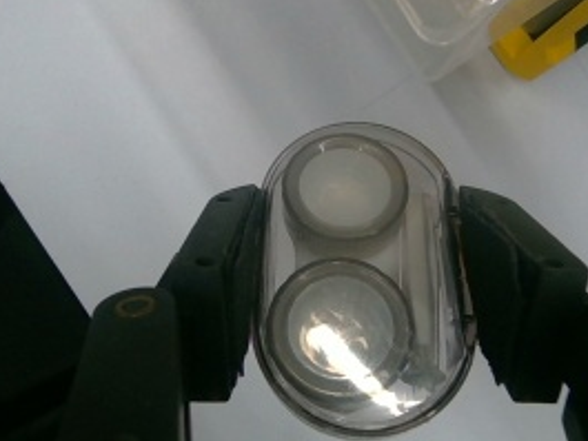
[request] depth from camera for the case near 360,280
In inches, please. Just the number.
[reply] 3.0
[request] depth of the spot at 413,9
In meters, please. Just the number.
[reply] 0.300
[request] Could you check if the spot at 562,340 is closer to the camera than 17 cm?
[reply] Yes.
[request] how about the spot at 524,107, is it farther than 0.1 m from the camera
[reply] Yes.
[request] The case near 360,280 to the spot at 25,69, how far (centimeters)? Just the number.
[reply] 31.1
